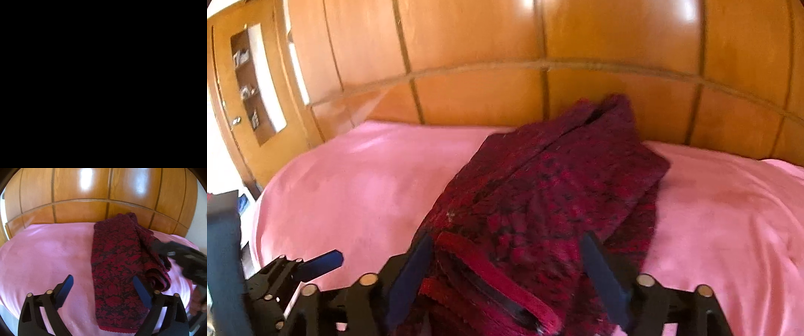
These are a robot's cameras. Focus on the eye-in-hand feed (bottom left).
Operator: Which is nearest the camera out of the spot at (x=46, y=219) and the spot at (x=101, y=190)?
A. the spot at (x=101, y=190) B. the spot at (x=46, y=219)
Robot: A
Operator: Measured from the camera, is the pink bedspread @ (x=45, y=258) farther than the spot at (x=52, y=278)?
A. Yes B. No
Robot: A
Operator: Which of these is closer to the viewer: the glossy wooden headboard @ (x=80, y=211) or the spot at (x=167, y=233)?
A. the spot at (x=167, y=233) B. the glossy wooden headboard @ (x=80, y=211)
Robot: B
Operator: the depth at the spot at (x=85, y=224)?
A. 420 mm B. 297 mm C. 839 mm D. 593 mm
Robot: A
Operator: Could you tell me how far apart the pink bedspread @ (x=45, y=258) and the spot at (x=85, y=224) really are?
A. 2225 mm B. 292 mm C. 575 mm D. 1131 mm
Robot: B
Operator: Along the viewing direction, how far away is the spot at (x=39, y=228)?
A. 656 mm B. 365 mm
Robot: B
